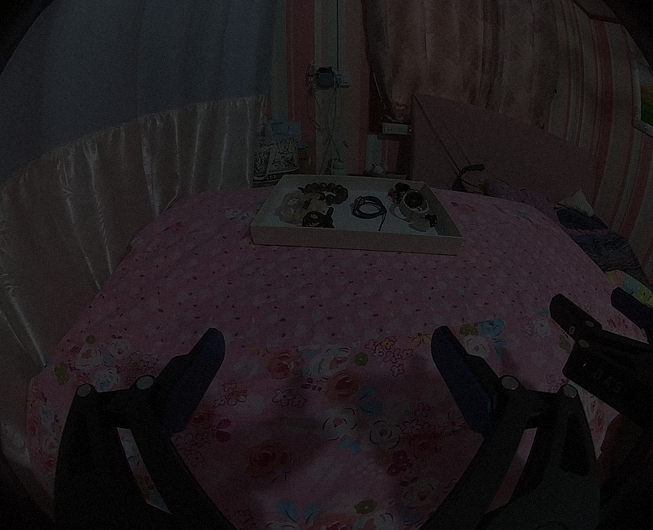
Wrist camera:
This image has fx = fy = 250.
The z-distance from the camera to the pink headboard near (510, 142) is 116.4 cm.
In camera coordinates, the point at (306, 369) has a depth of 22.6 cm.
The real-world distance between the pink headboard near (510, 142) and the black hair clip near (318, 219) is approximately 157.5 cm.
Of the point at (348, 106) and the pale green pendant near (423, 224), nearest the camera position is the pale green pendant near (423, 224).
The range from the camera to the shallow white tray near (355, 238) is 36.9 cm.
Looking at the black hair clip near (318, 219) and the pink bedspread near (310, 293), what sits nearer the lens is the pink bedspread.
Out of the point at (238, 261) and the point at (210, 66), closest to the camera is the point at (238, 261).
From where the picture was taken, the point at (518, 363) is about 20.7 cm away.
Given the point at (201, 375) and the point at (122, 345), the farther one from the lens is the point at (122, 345).
